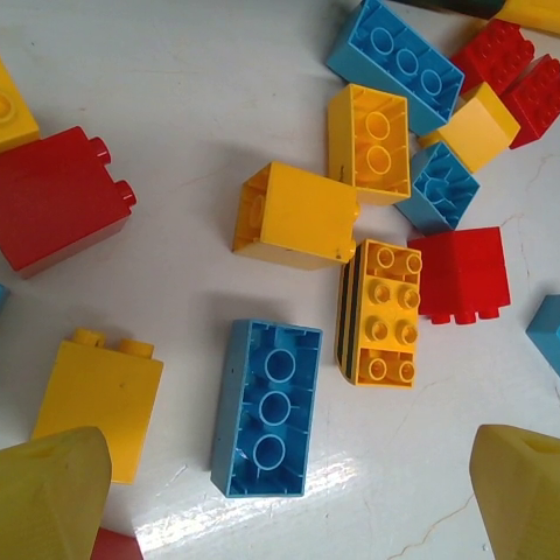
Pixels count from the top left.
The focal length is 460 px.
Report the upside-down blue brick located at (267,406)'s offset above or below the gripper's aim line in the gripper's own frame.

The gripper should go 1.9 in down.

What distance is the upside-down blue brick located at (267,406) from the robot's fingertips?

3.3 in away.

